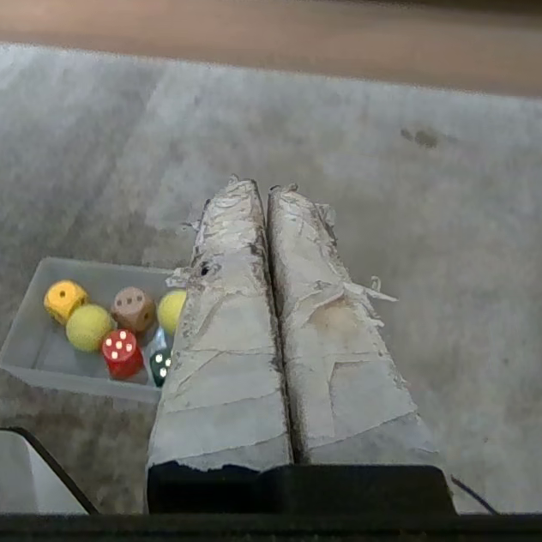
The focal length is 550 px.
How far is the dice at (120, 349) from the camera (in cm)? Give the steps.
True size ≈ 7.0 cm
Edge pixels: (114, 331), (130, 377)
Size in the image = sqrt((130 - 114)^2 + (377 - 331)^2) = 49 px
Distance from the camera = focal length * true size / size in the image = 550 * 7.0 / 49 = 78.6 cm
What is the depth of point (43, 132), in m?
1.14
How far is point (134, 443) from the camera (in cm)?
72.7
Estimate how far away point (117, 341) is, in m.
0.76
